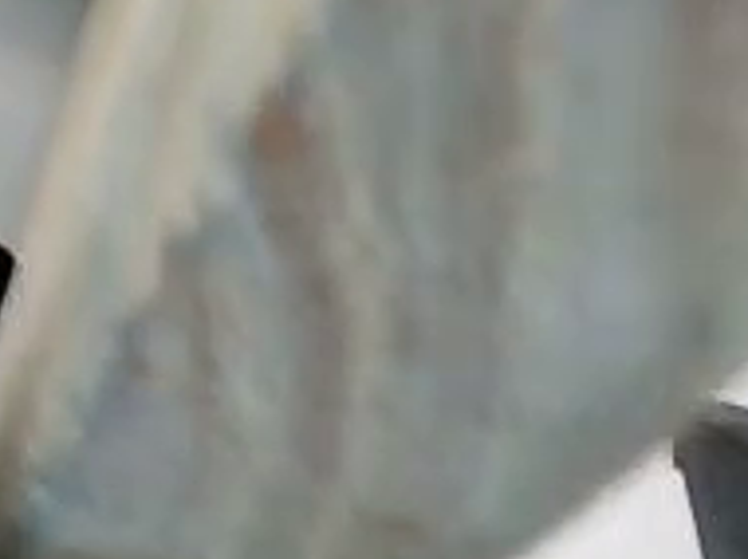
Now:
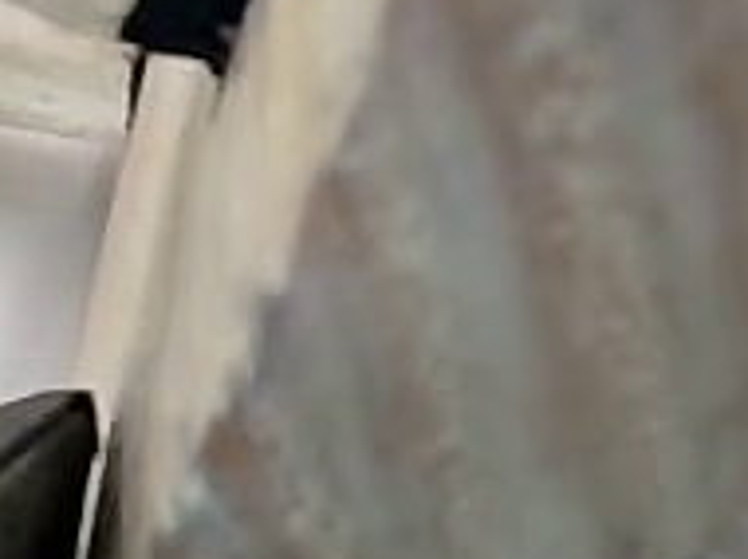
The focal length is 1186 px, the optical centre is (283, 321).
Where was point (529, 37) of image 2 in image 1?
moved
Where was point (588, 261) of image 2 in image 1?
moved
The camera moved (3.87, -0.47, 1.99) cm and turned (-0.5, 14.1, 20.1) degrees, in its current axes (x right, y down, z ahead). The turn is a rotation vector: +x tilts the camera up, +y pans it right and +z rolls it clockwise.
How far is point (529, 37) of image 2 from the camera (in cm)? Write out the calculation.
Same point in image 1: it moved, so can't triangulate
Depth by eye: about 5.0 cm
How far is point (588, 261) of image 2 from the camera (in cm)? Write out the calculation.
Same point in image 1: it moved, so can't triangulate
Depth by eye: about 5.5 cm
